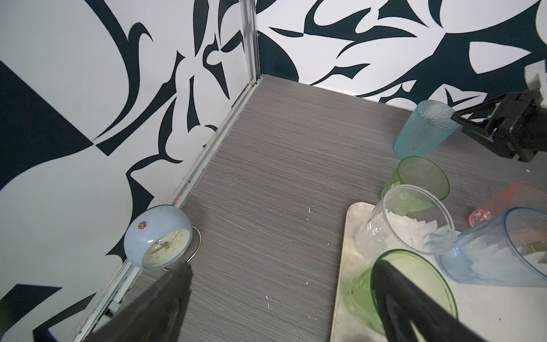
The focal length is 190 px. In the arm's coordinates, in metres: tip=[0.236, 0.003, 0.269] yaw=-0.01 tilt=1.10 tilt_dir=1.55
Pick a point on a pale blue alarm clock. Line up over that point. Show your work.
Pale blue alarm clock: at (158, 234)
Spot straight below the gripper: (273, 300)
Error right in the image ≈ -0.162 m
Error up in the image ≈ 0.068 m
Image right, in the arm's axes = (cos(yaw), sin(yaw)) = (cos(-0.01), sin(-0.01)) = (1.000, -0.010)
Image up, in the arm's axes = (-sin(yaw), cos(yaw)) = (0.010, 1.000)
Move = error right × image right + error up × image up = -0.162 × (1.000, -0.010) + 0.068 × (0.010, 1.000) = (-0.161, 0.070) m
New position = tip + move = (0.236, 0.003) + (-0.161, 0.070) = (0.075, 0.073) m
Length of the move = √((-0.161)² + 0.070²) = 0.176 m
Lined up before the move (within 0.02 m)? 0.176 ≥ 0.02, so no
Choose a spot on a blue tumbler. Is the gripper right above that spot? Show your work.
Blue tumbler: at (430, 125)
Spot straight below the gripper: (273, 300)
Error right in the image ≈ 0.289 m
Error up in the image ≈ 0.252 m
Image right, in the arm's axes = (cos(yaw), sin(yaw)) = (cos(-0.01), sin(-0.01)) = (1.000, -0.010)
Image up, in the arm's axes = (-sin(yaw), cos(yaw)) = (0.010, 1.000)
Move = error right × image right + error up × image up = 0.289 × (1.000, -0.010) + 0.252 × (0.010, 1.000) = (0.292, 0.249) m
New position = tip + move = (0.236, 0.003) + (0.292, 0.249) = (0.528, 0.252) m
Length of the move = √(0.292² + 0.249²) = 0.384 m
Lined up (within 0.02 m)? 0.384 ≥ 0.02, so no
